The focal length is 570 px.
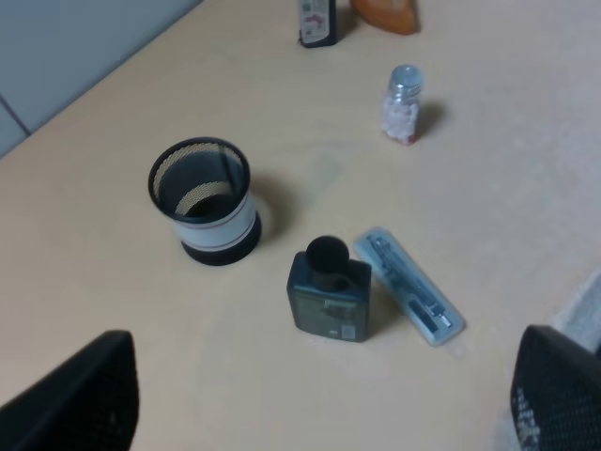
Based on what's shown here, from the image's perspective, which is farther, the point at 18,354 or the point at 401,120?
the point at 401,120

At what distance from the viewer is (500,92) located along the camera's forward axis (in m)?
0.65

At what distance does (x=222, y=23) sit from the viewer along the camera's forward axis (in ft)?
2.40

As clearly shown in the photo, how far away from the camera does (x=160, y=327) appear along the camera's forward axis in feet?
1.75

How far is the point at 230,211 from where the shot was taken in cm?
49.0

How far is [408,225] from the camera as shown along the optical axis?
570 mm

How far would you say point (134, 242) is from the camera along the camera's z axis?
57.9 centimetres

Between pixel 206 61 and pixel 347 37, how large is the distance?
0.581 ft

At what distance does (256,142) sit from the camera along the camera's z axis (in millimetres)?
637

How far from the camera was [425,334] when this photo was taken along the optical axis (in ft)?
1.67

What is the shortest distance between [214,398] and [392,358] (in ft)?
0.52

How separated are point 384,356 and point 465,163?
0.749 feet

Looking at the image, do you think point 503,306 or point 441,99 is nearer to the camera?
point 503,306

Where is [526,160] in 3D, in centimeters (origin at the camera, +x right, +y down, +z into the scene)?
(23.5, -6.5, 59.9)

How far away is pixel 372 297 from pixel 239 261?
0.437 ft

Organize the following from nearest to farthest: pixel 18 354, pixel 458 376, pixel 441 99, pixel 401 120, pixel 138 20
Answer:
pixel 458 376 < pixel 18 354 < pixel 401 120 < pixel 441 99 < pixel 138 20

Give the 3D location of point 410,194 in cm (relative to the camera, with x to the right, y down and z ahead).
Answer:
(11.4, -2.9, 58.9)

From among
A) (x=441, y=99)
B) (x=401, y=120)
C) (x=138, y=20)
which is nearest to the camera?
(x=401, y=120)

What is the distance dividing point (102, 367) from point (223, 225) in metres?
0.41

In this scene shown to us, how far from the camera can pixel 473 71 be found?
666 millimetres

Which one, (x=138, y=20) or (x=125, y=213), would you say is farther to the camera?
(x=138, y=20)

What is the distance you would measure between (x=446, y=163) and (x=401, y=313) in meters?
0.18

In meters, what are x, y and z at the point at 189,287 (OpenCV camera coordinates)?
(-0.107, 0.063, 0.550)
